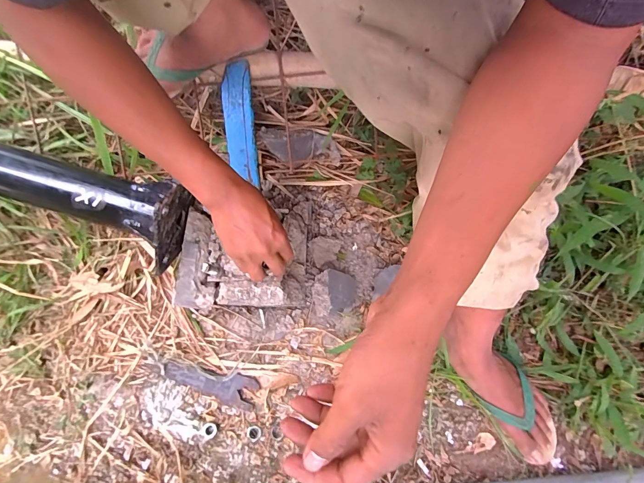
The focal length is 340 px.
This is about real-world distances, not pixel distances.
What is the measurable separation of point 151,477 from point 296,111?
73.1cm

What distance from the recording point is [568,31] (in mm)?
231

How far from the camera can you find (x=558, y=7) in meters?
0.229

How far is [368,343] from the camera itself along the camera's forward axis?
0.716 feet

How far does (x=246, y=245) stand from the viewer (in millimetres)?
429

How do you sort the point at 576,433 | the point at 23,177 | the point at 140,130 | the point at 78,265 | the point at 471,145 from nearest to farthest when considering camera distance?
the point at 471,145 < the point at 140,130 < the point at 23,177 < the point at 576,433 < the point at 78,265

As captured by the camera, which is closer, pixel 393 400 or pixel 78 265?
pixel 393 400

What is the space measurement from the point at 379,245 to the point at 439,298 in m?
0.484

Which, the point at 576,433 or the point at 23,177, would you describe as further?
the point at 576,433

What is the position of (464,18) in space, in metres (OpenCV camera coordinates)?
(0.134, -0.209, 0.315)

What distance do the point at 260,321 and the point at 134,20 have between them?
51.0cm

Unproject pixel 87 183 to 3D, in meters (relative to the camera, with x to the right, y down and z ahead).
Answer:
(-0.378, -0.093, 0.542)

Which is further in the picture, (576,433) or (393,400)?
(576,433)

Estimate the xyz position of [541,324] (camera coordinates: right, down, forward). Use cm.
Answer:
(43.2, 16.4, 65.9)

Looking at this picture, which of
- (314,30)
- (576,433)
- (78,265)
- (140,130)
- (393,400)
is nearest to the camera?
(393,400)

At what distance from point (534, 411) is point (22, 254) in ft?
3.302

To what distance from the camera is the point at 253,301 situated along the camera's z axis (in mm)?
564

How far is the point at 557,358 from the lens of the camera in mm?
647

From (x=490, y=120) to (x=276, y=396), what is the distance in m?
0.571

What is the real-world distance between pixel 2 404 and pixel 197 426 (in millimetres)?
358

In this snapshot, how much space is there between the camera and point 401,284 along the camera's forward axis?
240mm

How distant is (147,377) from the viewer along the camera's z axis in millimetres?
629

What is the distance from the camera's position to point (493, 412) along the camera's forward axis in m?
0.579
